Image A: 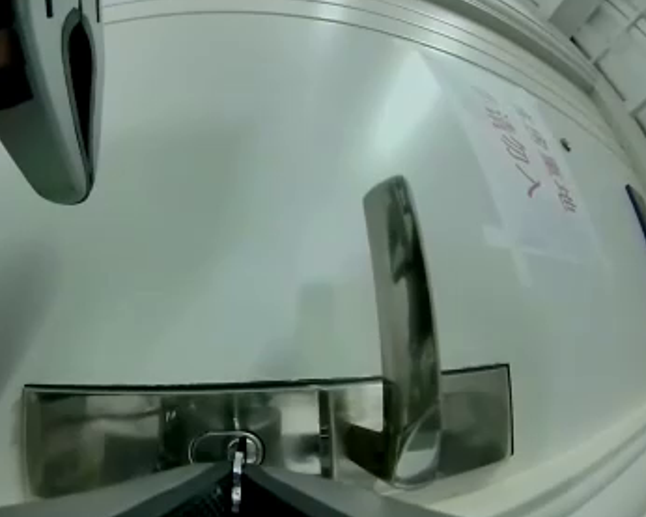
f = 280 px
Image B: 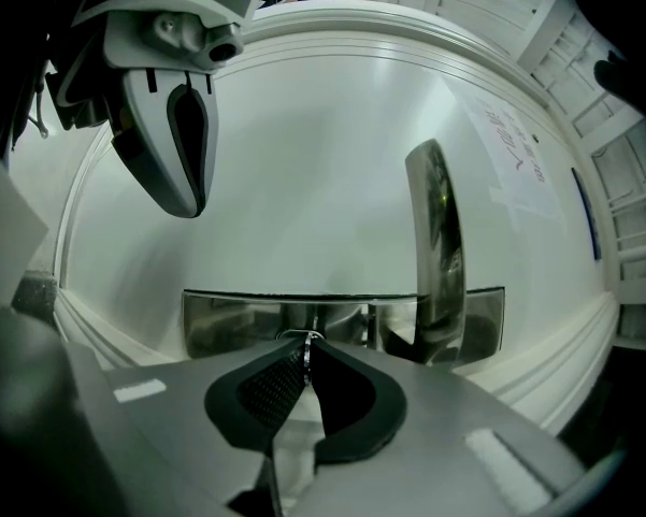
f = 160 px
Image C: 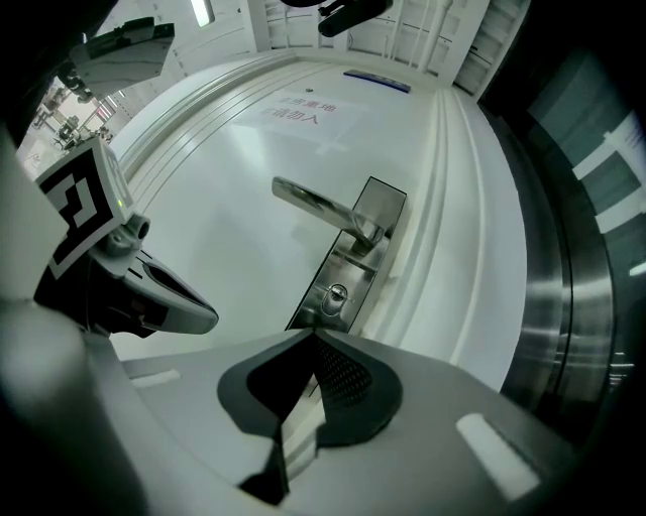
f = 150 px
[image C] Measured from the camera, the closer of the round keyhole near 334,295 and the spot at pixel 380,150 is the round keyhole near 334,295.
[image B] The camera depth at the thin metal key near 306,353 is 9.8 cm.
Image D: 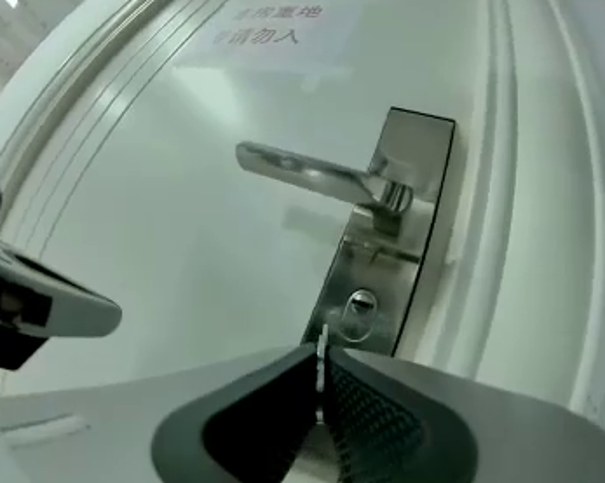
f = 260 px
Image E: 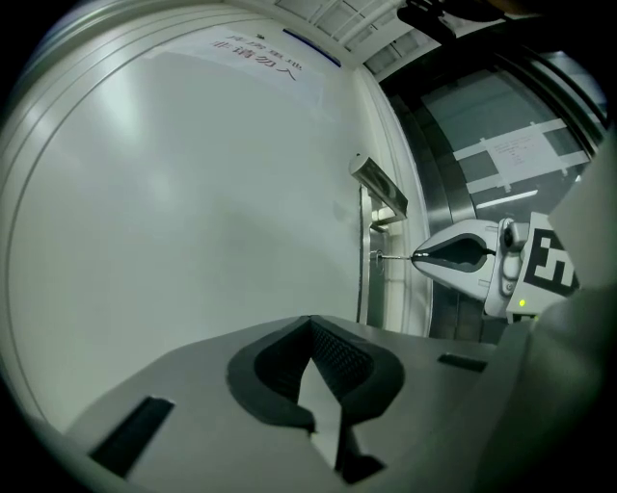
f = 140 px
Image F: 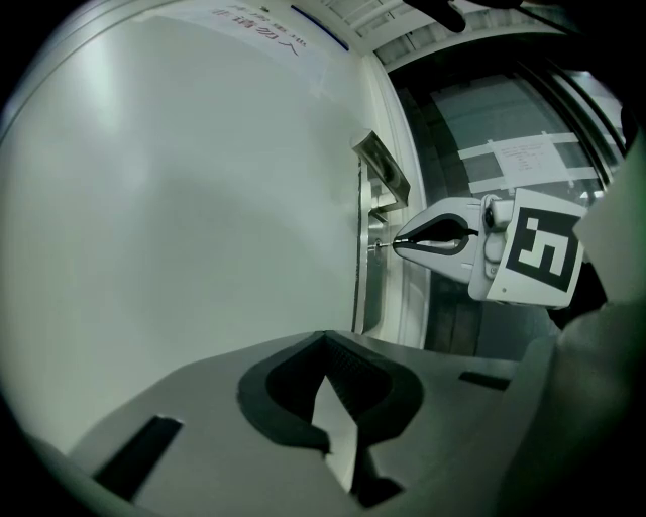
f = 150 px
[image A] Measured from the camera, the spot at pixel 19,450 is 7.4 cm away.
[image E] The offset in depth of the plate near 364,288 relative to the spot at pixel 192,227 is 9.7 cm.
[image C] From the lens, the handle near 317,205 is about 14.8 cm away.
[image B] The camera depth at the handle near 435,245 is 6.6 cm.
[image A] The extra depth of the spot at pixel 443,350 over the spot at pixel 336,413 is 4.9 cm.
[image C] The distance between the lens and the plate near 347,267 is 18.3 cm.
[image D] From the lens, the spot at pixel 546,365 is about 11.1 cm away.
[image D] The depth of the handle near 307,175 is 17.2 cm.
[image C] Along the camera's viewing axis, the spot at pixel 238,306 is 18.4 cm out.
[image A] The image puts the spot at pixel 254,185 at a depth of 19.7 cm.
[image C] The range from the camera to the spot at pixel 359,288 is 17.5 cm.
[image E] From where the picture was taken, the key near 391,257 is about 21.3 cm away.
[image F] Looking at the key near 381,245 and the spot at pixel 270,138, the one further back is the key near 381,245.
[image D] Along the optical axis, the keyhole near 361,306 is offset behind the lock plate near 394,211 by 3.0 cm.
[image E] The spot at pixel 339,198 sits 19.6 cm from the camera.
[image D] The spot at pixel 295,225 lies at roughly 23.6 cm from the camera.
